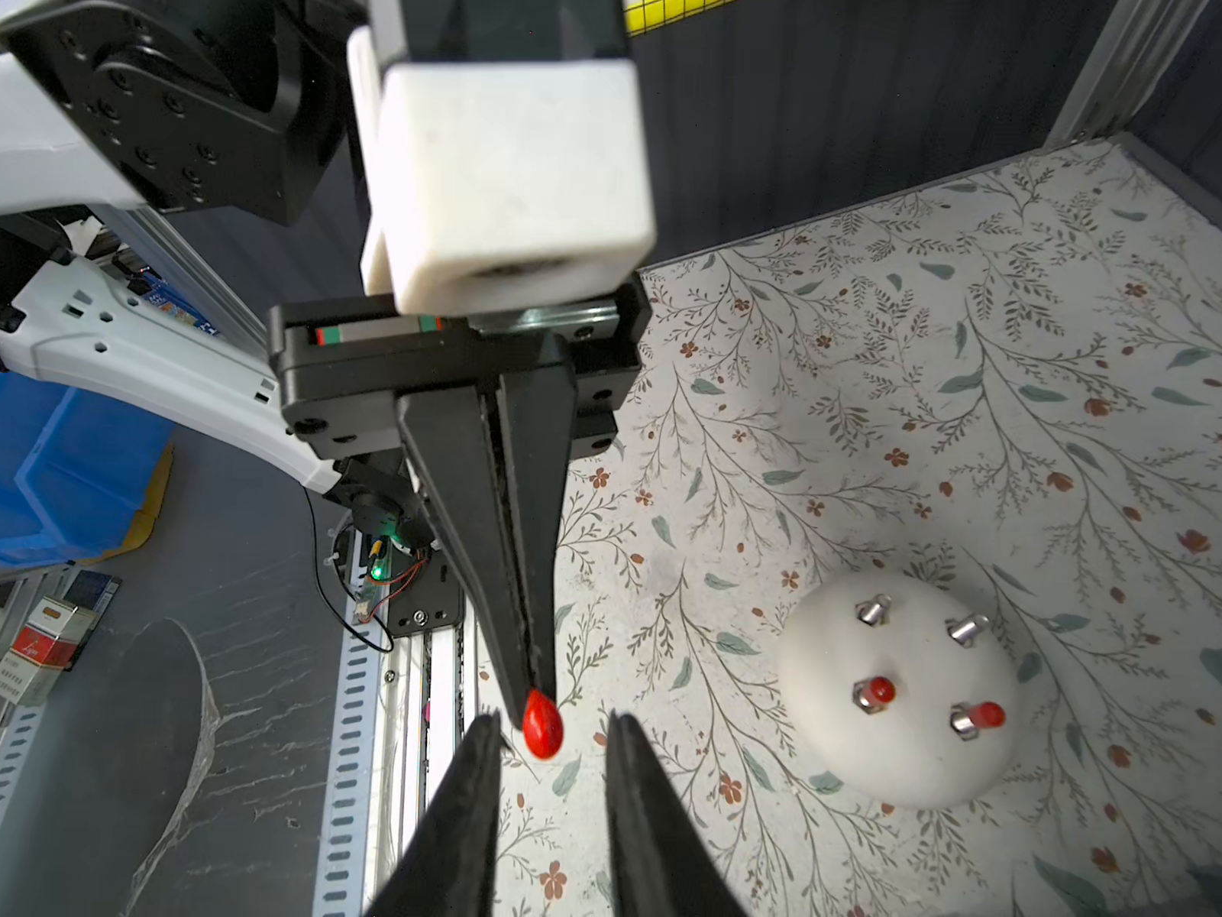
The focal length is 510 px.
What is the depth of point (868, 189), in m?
0.585
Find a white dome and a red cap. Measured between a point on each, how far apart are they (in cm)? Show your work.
White dome: at (905, 765), depth ≈ 25.4 cm
Red cap: at (541, 725), depth ≈ 12.3 cm
Offset in the image plane ≈ 19.6 cm
Depth offset = 25.4 − 12.3 = 13.1 cm
Total distance = √(offset in the image plane² + depth offset²) = √(19.6² + 13.1²) = 23.6 cm
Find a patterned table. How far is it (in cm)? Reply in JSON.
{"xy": [956, 357], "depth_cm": 45.7}
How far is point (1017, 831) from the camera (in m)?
0.303
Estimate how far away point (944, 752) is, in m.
0.244
